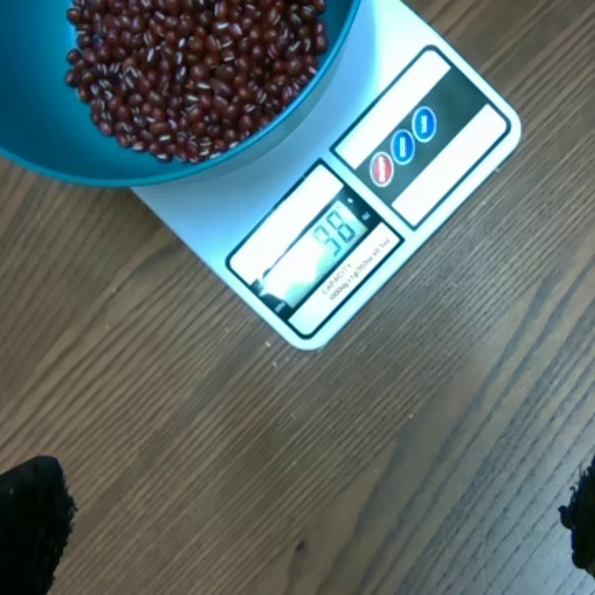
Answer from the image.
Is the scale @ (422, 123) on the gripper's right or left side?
Looks like right.
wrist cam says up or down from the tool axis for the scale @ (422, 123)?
Go up.
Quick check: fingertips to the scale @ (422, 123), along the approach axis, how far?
Something like 19.0 centimeters.
